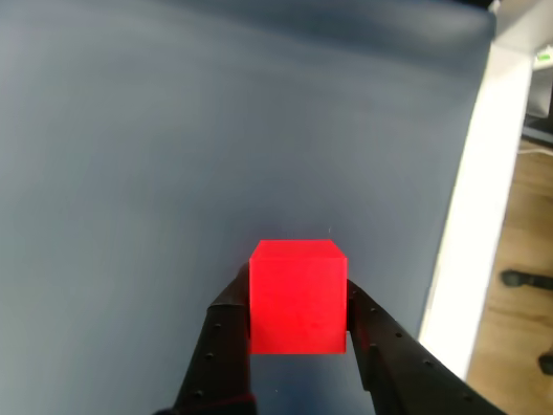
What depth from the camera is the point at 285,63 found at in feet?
0.557

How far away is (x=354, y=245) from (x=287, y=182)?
0.062 meters

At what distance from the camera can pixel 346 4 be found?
0.167 meters

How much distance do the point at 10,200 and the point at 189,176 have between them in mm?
118

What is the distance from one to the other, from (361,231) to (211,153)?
0.113 m

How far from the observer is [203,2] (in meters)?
0.170

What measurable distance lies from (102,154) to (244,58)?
0.114 m

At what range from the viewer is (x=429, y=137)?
169 millimetres

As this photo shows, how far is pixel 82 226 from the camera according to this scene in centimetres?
17.5

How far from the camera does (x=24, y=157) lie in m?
0.175

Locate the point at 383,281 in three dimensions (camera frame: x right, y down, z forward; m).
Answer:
(0.072, 0.050, 0.171)

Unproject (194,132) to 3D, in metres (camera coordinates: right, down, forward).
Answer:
(-0.054, -0.050, 0.173)

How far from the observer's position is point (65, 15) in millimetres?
172

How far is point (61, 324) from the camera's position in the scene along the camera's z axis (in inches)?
6.97
